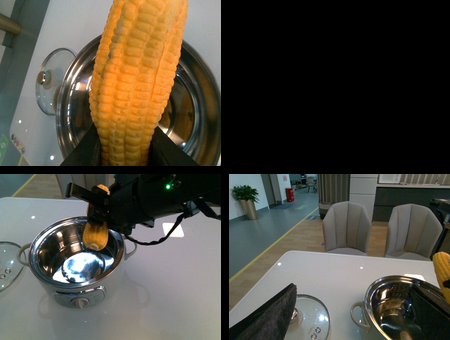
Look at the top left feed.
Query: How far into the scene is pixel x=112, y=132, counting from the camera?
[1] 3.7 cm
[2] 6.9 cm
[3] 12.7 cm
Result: 2
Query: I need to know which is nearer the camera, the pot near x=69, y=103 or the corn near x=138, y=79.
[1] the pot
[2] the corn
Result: 2
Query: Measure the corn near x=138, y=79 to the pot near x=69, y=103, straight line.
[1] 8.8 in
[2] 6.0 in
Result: 1
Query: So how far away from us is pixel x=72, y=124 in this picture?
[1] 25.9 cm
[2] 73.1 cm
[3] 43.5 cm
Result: 1
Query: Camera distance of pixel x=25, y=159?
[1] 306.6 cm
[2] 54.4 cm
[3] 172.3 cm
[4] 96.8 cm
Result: 2
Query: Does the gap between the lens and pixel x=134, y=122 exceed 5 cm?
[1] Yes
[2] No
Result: 1
